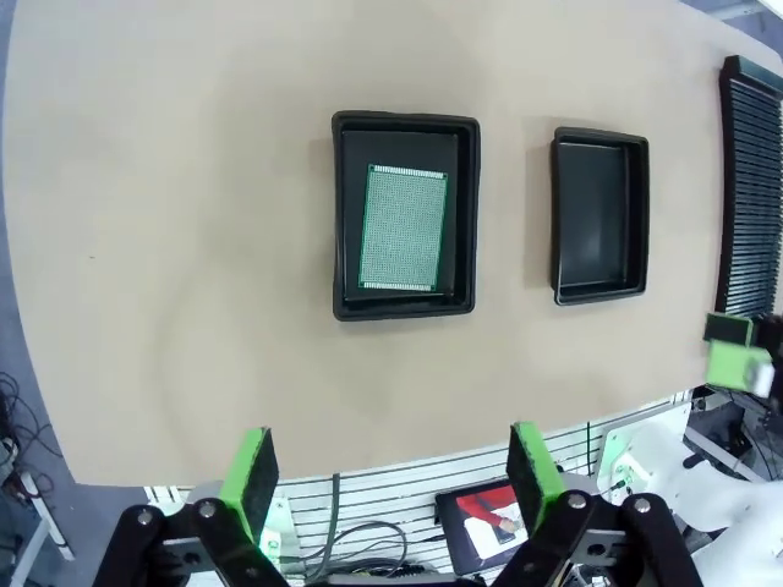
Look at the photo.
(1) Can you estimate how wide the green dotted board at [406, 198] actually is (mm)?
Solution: 79 millimeters
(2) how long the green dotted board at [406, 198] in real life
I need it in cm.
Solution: 12.0 centimeters
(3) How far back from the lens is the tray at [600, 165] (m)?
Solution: 0.457 meters
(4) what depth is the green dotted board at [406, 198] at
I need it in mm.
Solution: 422 millimeters
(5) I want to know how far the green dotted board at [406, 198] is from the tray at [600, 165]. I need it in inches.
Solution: 9.3 inches
